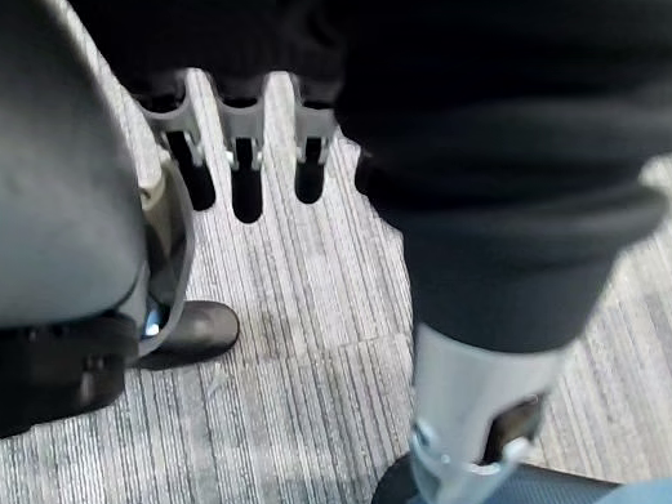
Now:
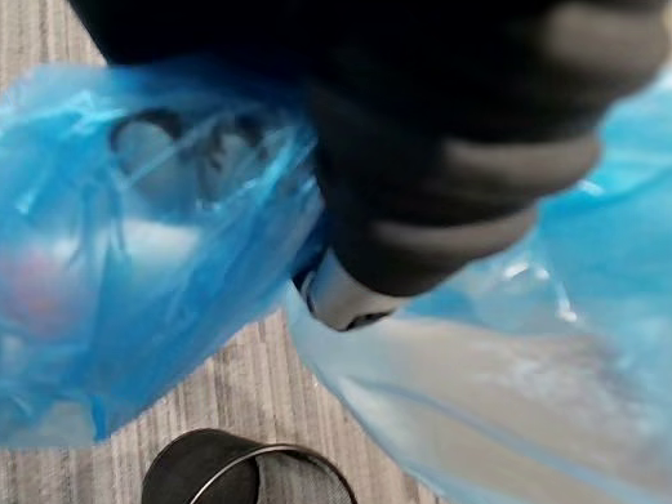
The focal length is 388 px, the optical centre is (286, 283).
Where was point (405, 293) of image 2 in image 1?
on the gripper
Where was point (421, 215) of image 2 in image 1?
on the gripper
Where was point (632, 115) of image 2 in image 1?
out of view
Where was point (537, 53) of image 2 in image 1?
on the gripper
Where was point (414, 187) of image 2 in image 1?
on the gripper
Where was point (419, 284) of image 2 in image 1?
on the gripper
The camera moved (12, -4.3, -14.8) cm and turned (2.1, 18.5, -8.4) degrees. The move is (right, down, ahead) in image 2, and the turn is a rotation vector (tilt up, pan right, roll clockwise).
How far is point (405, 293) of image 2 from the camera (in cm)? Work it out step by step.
In image 1: it moves with the camera, so can't triangulate
Depth ≈ 8.4 cm
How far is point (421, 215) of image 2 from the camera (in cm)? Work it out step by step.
In image 1: it moves with the camera, so can't triangulate
Depth ≈ 6.5 cm
